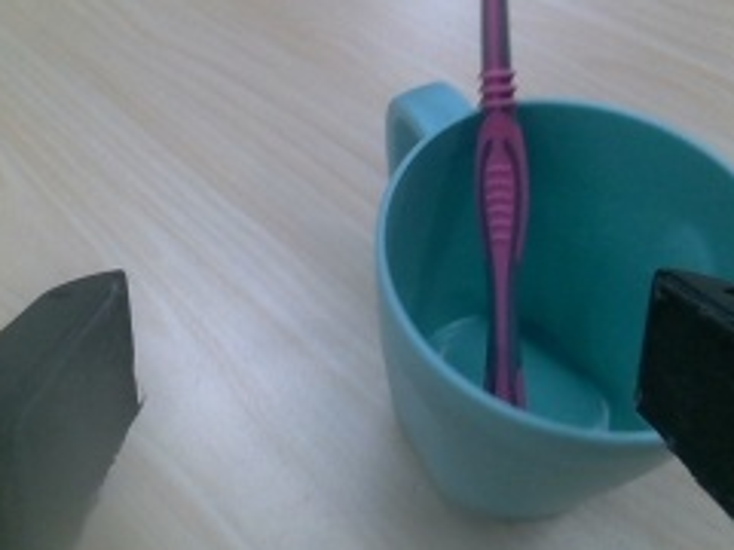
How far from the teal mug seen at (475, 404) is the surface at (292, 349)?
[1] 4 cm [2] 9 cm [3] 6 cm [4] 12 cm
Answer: 4
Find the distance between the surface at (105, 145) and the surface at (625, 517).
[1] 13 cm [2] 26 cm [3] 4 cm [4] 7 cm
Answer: 2
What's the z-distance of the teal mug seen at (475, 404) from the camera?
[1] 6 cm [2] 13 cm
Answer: 2
